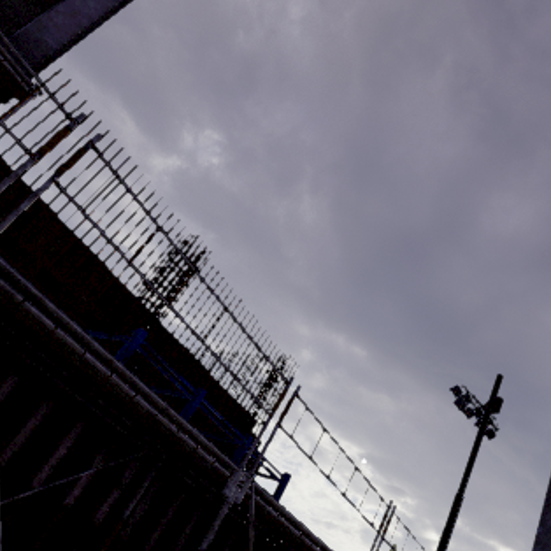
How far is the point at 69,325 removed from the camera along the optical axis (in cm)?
539

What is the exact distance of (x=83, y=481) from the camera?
7252 mm

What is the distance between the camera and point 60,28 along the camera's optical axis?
1261cm

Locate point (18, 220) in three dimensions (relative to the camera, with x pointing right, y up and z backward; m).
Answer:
(-4.68, 0.91, -12.00)

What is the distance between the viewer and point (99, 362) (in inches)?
220

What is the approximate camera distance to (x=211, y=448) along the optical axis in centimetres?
659

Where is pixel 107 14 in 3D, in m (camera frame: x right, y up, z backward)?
(-3.32, 5.37, -13.53)

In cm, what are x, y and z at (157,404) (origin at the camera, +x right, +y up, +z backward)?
(-122, -146, -636)

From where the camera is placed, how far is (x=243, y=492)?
6.94m

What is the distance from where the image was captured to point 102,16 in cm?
1344

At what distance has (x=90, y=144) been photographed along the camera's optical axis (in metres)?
5.56

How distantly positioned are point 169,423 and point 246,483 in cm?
153

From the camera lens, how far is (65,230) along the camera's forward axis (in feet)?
41.5
